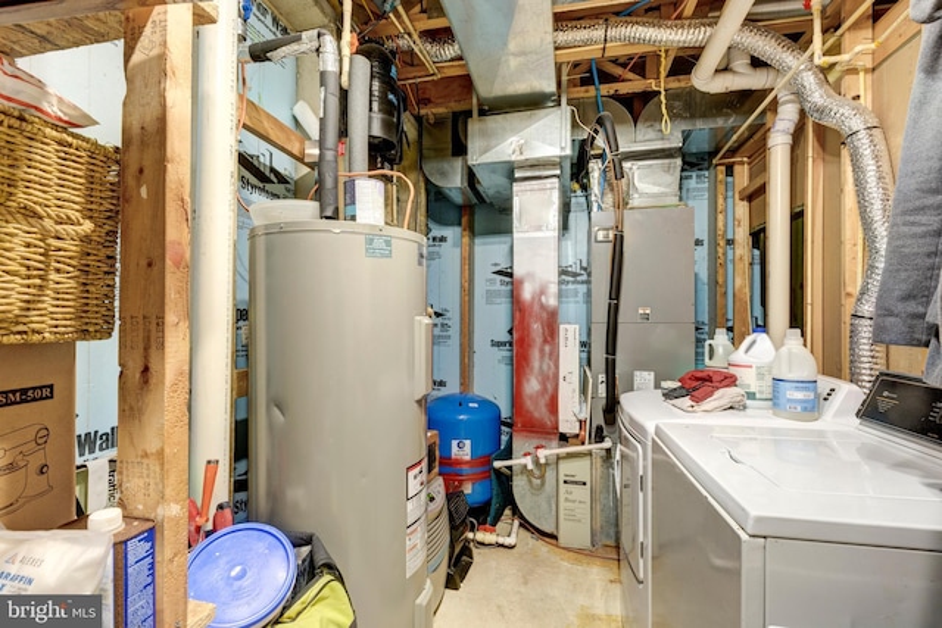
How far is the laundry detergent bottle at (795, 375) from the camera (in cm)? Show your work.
Edges: (795, 328), (795, 420)
Physical size ≈ 30.0 cm
Apparent size = 420 - 328 = 92 px
Focal length ≈ 410 px
Depth = focal length × physical size / apparent size = 410 × 30.0 / 92 = 133.7 cm
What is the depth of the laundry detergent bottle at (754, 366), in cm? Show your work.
Edges: (755, 326), (749, 406)
Physical size ≈ 29.9 cm
Apparent size = √((755 - 749)² + (406 - 326)²) = 80 px
Depth = focal length × physical size / apparent size = 410 × 29.9 / 80 = 153.2 cm
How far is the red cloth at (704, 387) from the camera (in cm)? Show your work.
Edges: (689, 398), (736, 376)
Physical size ≈ 20.3 cm
Apparent size = √((736 - 689)² + (398 - 376)²) = 52 px
Depth = focal length × physical size / apparent size = 410 × 20.3 / 52 = 160.1 cm
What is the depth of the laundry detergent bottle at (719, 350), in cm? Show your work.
Edges: (719, 327), (719, 368)
Physical size ≈ 19.3 cm
Apparent size = 368 - 327 = 41 px
Depth = focal length × physical size / apparent size = 410 × 19.3 / 41 = 193.0 cm
